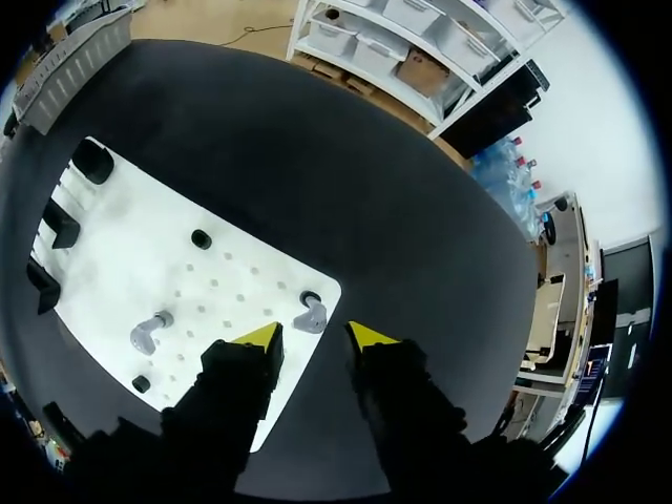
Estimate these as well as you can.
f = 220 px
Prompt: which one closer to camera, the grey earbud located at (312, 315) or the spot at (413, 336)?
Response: The grey earbud located at (312, 315) is closest.

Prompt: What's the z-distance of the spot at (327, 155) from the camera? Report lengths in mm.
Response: Roughly 174 millimetres.

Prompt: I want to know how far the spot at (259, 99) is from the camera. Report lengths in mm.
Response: 169 millimetres from the camera.

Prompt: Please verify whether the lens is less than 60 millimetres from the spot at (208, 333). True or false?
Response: false

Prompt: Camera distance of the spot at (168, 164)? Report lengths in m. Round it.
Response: 0.14 metres.

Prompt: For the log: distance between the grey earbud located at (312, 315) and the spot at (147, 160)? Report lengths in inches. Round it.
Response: Estimated: 7 inches.

